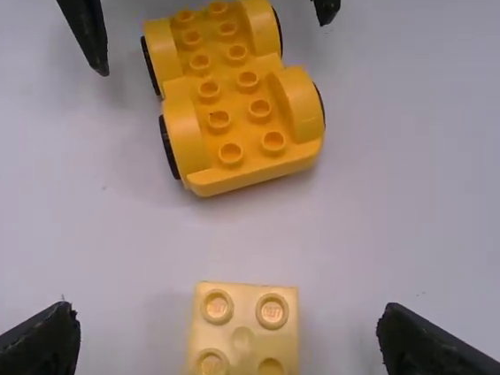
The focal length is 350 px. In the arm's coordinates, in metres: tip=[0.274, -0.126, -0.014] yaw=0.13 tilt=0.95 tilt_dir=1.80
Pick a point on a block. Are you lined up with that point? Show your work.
Block: at (242, 345)
Spot straight below the gripper: (227, 324)
Gap right in the image ≈ 0.004 m
Gap up in the image ≈ -0.006 m
Image right, in the arm's axes = (cos(yaw), sin(yaw)) = (cos(0.13), sin(0.13)) = (0.992, 0.130)
Image up, in the arm's axes = (-sin(yaw), cos(yaw)) = (-0.130, 0.992)
Move = gap right * image right + gap up * image up = 0.004 * (0.992, 0.130) + (-0.006) * (-0.130, 0.992) = (0.005, -0.005) m
Goal = tip + move = (0.274, -0.126) + (0.005, -0.005) = (0.279, -0.131) m
Length of the move = sqrt(0.005^2 + (-0.005)^2) = 0.007 m
Lined up (within 0.02 m)? 0.007 < 0.02, so yes
